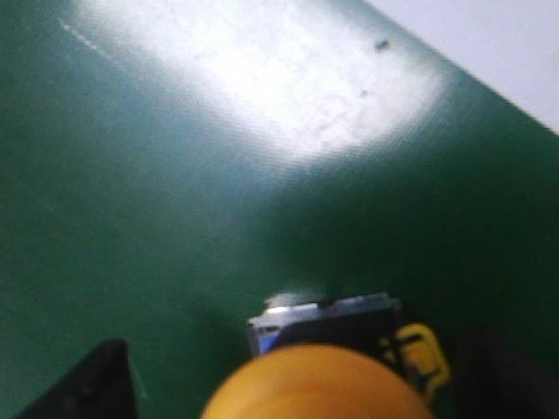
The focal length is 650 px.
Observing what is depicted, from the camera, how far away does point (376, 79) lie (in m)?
0.164

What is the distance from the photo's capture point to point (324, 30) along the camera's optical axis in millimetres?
166

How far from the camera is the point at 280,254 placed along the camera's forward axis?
0.168 metres

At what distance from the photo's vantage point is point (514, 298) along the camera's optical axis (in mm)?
162

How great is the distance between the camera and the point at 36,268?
0.175 meters

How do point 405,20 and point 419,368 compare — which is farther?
point 405,20

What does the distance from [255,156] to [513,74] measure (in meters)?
0.110

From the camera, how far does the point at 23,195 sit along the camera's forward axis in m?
0.175

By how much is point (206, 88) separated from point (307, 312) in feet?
0.209

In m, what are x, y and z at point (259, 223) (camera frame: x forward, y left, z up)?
(0.168, 0.005, -0.004)

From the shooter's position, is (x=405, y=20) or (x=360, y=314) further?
(x=405, y=20)

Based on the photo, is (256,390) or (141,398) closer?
(256,390)

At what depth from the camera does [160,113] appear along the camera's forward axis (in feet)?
0.560

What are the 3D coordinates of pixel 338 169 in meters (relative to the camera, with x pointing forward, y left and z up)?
(0.166, -0.015, 0.010)

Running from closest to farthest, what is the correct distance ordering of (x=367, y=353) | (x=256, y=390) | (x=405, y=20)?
(x=256, y=390)
(x=367, y=353)
(x=405, y=20)

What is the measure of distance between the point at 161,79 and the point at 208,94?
0.013 meters

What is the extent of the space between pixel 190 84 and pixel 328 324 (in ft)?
0.234

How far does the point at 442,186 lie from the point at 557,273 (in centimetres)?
3.5

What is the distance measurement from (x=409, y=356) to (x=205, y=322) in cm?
5.3

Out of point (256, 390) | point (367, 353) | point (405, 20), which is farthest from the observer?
point (405, 20)

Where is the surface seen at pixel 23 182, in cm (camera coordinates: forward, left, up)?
(17.5, 6.8, 0.7)

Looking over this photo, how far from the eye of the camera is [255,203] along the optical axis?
16.8 centimetres

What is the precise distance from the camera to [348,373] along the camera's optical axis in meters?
0.110
